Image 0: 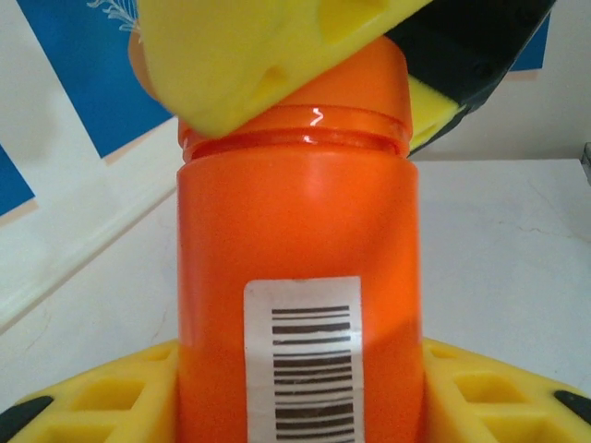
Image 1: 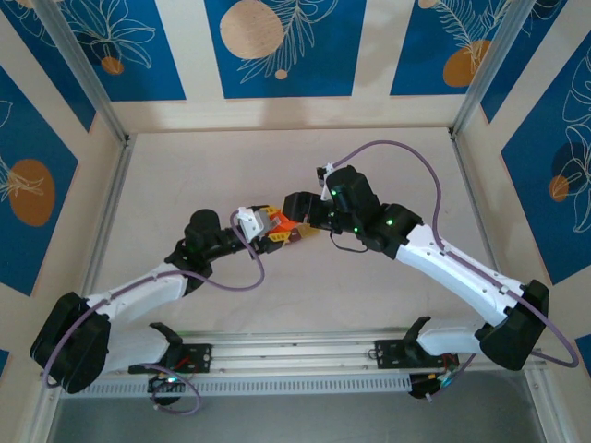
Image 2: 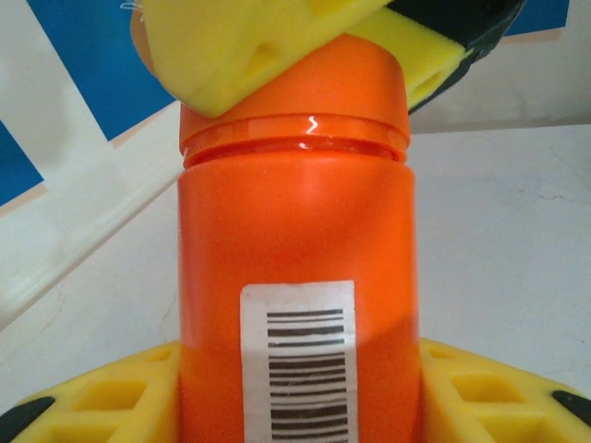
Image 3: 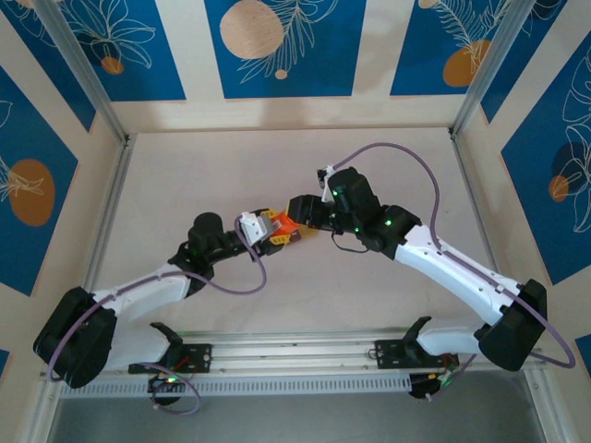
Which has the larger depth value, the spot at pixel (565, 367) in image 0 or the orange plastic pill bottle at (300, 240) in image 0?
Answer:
the spot at pixel (565, 367) in image 0
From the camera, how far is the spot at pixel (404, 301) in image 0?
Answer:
65mm
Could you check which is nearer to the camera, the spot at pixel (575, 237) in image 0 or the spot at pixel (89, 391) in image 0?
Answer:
the spot at pixel (89, 391) in image 0
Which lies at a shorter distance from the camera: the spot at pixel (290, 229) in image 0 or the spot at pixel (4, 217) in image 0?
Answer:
the spot at pixel (290, 229) in image 0
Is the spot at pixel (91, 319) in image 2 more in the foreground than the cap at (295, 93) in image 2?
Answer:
no
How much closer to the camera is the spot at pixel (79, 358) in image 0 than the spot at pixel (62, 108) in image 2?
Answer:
131mm
